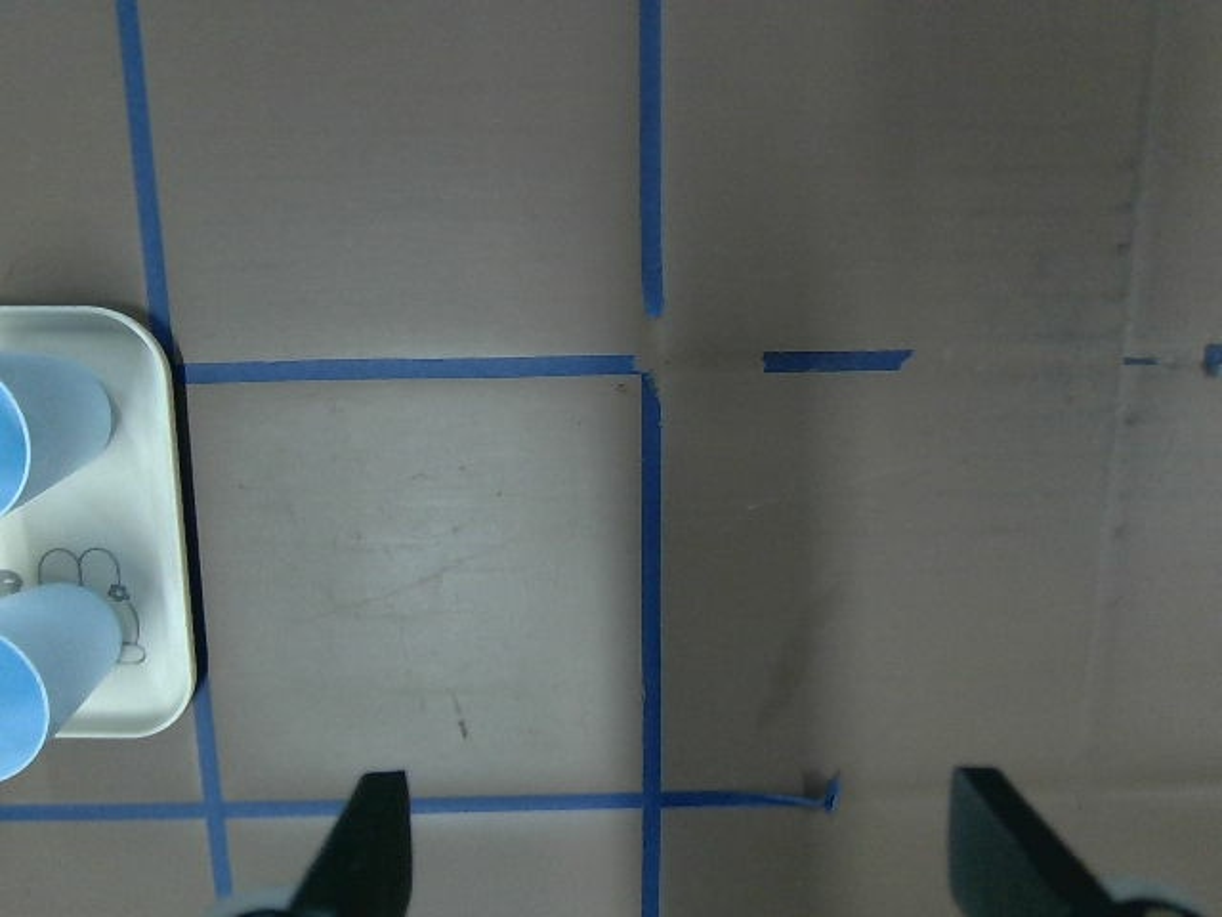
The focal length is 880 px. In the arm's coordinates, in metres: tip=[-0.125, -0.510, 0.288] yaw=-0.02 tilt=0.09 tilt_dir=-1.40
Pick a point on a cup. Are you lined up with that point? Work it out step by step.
Cup: at (62, 635)
Where the gripper would land: (629, 463)
Gap right in the picture ≈ -0.264 m
Gap up in the picture ≈ -0.067 m
Picture right, in the arm's axes = (cos(yaw), sin(yaw)) = (cos(-0.02), sin(-0.02)) = (1.000, -0.020)
Picture up, in the arm's axes = (-sin(yaw), cos(yaw)) = (0.020, 1.000)
Move = gap right × picture right + gap up × picture up = -0.264 × (1.000, -0.020) + (-0.067) × (0.020, 1.000) = (-0.265, -0.062) m
Goal = tip + move = (-0.125, -0.510) + (-0.265, -0.062) = (-0.390, -0.572) m
Distance to move = √((-0.265)² + (-0.062)²) = 0.272 m
Lined up (within 0.02 m)? 0.272 ≥ 0.02, so no
